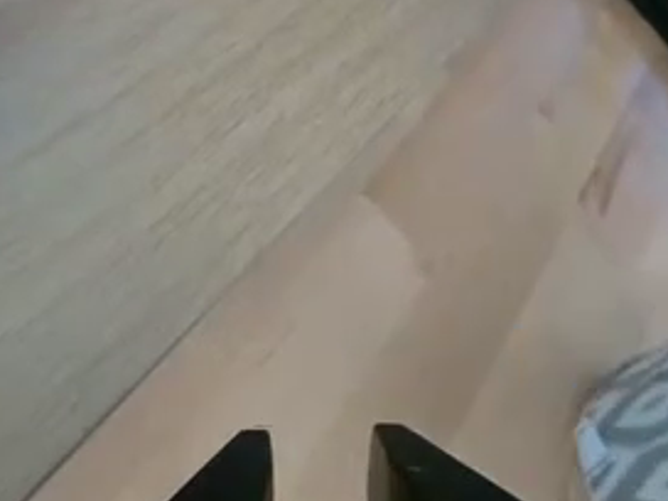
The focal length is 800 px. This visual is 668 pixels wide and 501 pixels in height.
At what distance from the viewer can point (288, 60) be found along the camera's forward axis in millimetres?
144

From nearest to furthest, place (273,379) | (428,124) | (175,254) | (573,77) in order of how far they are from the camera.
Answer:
(175,254), (273,379), (428,124), (573,77)

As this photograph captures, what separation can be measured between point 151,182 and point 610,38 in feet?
1.559

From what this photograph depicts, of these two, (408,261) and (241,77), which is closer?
(241,77)

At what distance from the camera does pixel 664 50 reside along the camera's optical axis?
569 millimetres

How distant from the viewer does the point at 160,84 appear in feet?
0.409

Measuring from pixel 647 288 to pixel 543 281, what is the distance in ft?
0.273

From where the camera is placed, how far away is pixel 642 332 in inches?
17.15

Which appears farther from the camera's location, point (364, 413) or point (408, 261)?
point (408, 261)

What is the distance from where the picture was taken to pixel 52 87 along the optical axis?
0.113m

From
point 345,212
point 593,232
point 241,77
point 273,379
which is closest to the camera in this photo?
point 241,77

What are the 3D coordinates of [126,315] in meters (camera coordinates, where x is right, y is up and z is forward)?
(-0.029, -0.009, 0.106)

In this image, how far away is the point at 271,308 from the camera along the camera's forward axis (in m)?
0.301

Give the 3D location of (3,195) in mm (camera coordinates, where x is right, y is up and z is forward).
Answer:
(-44, 7, 102)

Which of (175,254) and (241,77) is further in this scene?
(241,77)

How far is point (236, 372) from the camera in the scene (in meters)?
0.281

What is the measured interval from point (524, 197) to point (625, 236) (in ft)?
0.250

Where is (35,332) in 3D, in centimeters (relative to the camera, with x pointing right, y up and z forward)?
(-3.8, -1.0, 9.8)

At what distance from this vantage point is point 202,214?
0.120 m

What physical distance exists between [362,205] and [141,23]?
0.227 meters

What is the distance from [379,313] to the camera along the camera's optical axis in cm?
33.2

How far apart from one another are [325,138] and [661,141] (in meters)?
0.432

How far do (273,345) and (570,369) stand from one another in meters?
0.165
